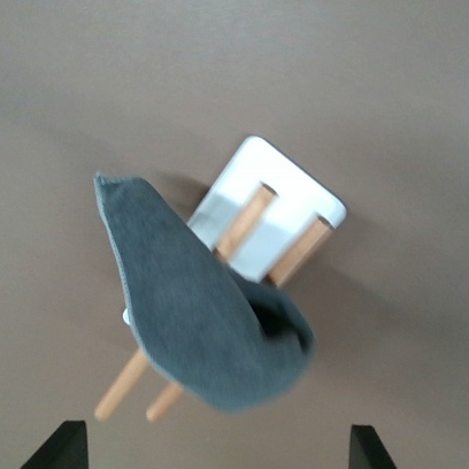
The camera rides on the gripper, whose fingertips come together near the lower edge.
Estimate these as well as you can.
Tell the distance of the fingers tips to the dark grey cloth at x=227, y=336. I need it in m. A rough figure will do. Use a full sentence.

From the fingertips, the distance to the dark grey cloth comes to 0.09 m.

